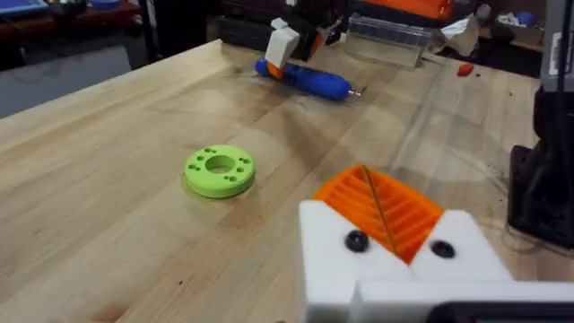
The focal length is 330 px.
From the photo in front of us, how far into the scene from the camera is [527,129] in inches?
23.42

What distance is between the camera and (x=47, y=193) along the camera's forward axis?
0.389 meters

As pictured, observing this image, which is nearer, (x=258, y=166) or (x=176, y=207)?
(x=176, y=207)

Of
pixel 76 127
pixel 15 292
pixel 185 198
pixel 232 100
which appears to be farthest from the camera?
pixel 232 100

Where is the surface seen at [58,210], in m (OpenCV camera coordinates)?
(-0.255, 0.052, 0.369)

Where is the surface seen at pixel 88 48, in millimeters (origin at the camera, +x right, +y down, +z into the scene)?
(-841, -497, 1400)

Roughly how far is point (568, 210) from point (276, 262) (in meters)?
0.362

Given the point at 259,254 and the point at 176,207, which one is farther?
the point at 176,207

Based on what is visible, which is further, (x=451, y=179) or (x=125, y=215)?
(x=451, y=179)

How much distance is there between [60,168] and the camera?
42.5cm

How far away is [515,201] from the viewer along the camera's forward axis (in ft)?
1.371

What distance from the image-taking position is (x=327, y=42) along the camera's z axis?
0.895 meters

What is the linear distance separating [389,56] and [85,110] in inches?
26.56

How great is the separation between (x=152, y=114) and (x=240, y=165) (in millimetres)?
222

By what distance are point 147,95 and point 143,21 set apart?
2.329 meters

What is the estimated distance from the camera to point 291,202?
0.405 meters

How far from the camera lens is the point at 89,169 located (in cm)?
42.7

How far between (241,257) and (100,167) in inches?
9.44

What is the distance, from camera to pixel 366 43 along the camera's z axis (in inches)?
32.31

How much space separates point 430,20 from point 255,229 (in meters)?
0.655

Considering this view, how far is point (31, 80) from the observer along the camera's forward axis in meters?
1.285

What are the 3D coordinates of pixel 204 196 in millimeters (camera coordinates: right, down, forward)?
(-99, 38, 402)

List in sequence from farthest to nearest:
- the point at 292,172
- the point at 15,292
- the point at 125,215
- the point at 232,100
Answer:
the point at 232,100 > the point at 292,172 > the point at 125,215 > the point at 15,292
